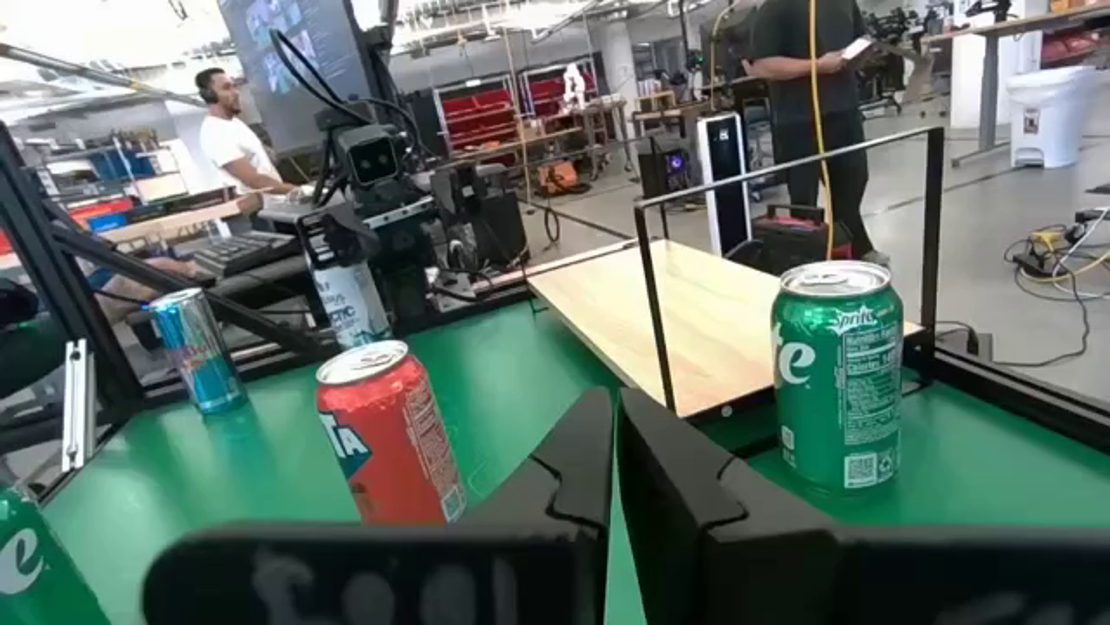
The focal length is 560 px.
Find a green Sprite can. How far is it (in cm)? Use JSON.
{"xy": [838, 304], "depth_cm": 27.8}
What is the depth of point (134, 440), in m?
0.585
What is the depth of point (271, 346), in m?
0.737
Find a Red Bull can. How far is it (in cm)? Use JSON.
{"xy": [191, 335], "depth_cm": 59.5}
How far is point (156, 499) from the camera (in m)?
0.458
